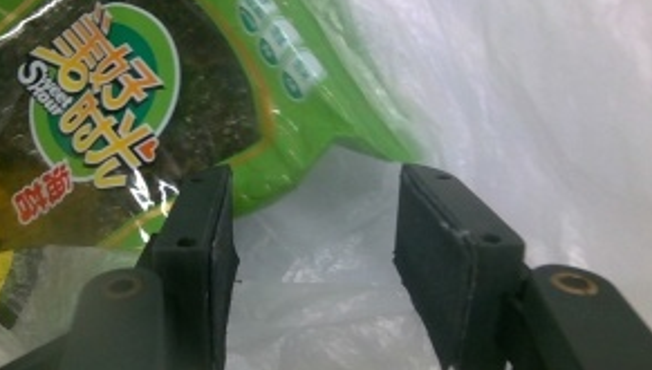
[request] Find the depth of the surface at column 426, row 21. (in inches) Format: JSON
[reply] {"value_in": 6.8}
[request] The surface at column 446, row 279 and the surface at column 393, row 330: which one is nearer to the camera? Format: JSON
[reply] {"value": "surface at column 446, row 279"}
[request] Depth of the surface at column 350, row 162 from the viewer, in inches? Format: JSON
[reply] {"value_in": 6.1}
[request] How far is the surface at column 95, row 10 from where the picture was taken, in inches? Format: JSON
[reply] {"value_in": 5.3}
